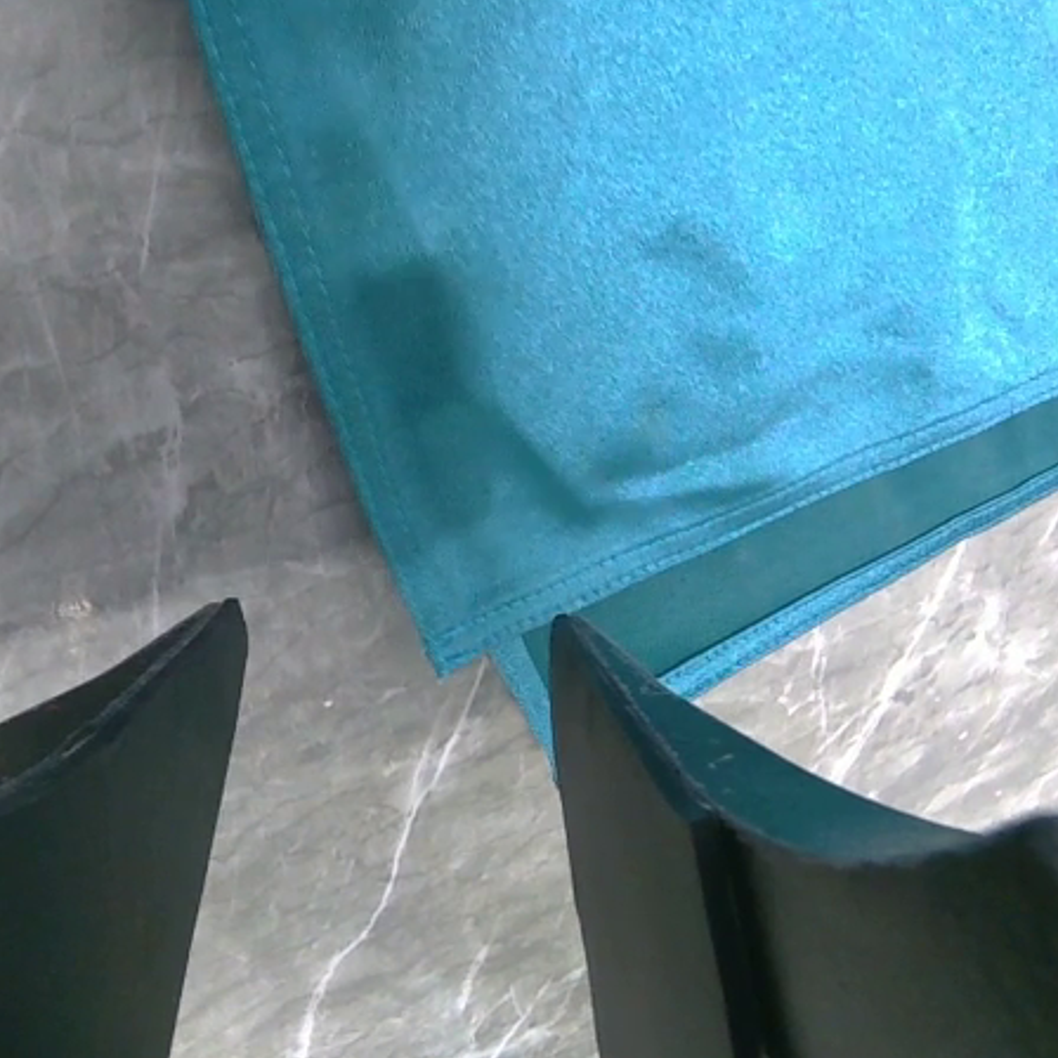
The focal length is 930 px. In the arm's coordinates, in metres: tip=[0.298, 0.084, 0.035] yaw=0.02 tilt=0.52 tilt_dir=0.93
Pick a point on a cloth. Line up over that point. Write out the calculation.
Cloth: at (721, 279)
Spot straight below the gripper: (349, 550)
Gap right in the image ≈ 0.072 m
Gap up in the image ≈ 0.046 m
Image right, in the arm's axes = (cos(yaw), sin(yaw)) = (cos(0.02), sin(0.02)) = (1.000, 0.020)
Image up, in the arm's axes = (-sin(yaw), cos(yaw)) = (-0.020, 1.000)
Move = gap right × image right + gap up × image up = 0.072 × (1.000, 0.020) + 0.046 × (-0.020, 1.000) = (0.071, 0.047) m
Target = tip + move = (0.298, 0.084) + (0.071, 0.047) = (0.369, 0.131) m
Length of the move = √(0.071² + 0.047²) = 0.085 m
Lined up before the move (within 0.02 m)? 0.085 ≥ 0.02, so no
